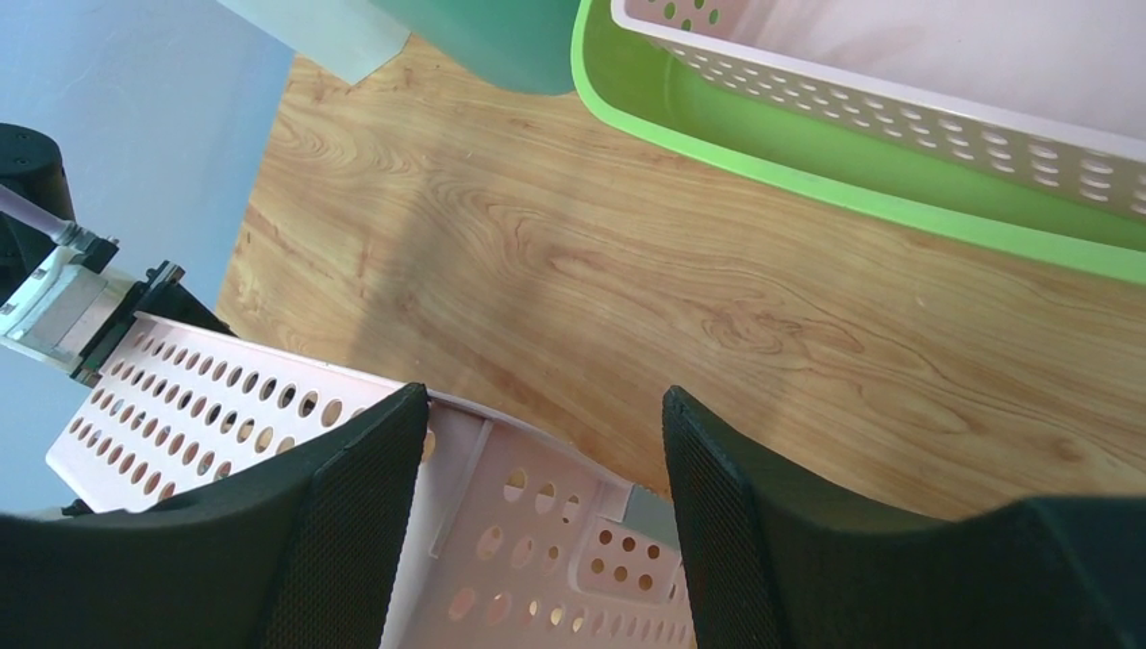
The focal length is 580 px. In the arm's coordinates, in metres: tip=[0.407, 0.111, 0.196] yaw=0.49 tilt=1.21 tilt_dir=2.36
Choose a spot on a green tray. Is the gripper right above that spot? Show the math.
Green tray: at (646, 95)
Where the gripper would land: (778, 431)
Offset right in the image ≈ -0.046 m
Offset up in the image ≈ 0.186 m
Image right, in the arm's axes = (cos(yaw), sin(yaw)) = (cos(0.49), sin(0.49)) = (0.882, 0.471)
Image up, in the arm's axes = (-sin(yaw), cos(yaw)) = (-0.471, 0.882)
Move = offset right × image right + offset up × image up = -0.046 × (0.882, 0.471) + 0.186 × (-0.471, 0.882) = (-0.128, 0.142) m
Target = tip + move = (0.407, 0.111) + (-0.128, 0.142) = (0.279, 0.253) m
Length of the move = √((-0.128)² + 0.142²) = 0.191 m
Lined up (within 0.02 m)? 0.191 ≥ 0.02, so no
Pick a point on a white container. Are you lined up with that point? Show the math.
White container: at (996, 84)
Where the gripper would land: (778, 431)
Offset right in the image ≈ 0.109 m
Offset up in the image ≈ 0.143 m
Image right, in the arm's axes = (cos(yaw), sin(yaw)) = (cos(0.49), sin(0.49)) = (0.882, 0.471)
Image up, in the arm's axes = (-sin(yaw), cos(yaw)) = (-0.471, 0.882)
Move = offset right × image right + offset up × image up = 0.109 × (0.882, 0.471) + 0.143 × (-0.471, 0.882) = (0.029, 0.177) m
Target = tip + move = (0.407, 0.111) + (0.029, 0.177) = (0.436, 0.288) m
Length of the move = √(0.029² + 0.177²) = 0.179 m
Lined up (within 0.02 m)? 0.179 ≥ 0.02, so no
